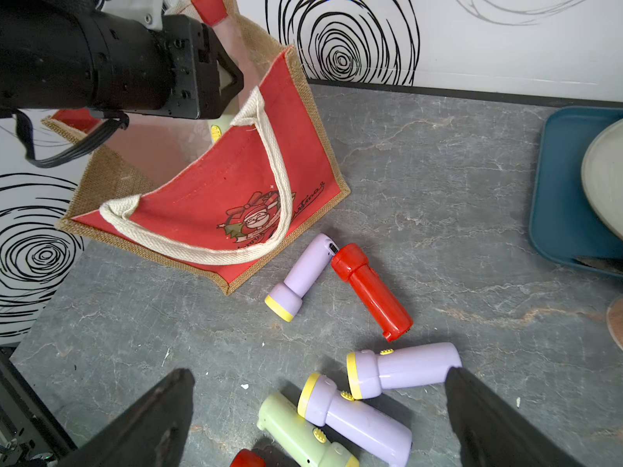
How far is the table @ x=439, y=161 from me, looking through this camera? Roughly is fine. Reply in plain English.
Relative to the camera, the table @ x=439, y=161 sits at a depth of 395 mm.

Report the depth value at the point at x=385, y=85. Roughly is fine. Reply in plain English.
The point at x=385, y=85 appears at a camera distance of 510 mm.

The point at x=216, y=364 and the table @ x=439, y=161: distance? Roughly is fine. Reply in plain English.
The distance separating the point at x=216, y=364 and the table @ x=439, y=161 is roughly 437 mm.

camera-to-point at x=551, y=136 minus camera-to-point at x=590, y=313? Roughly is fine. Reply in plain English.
Subtracting the depth of the point at x=590, y=313 from that of the point at x=551, y=136 gives 77 mm.

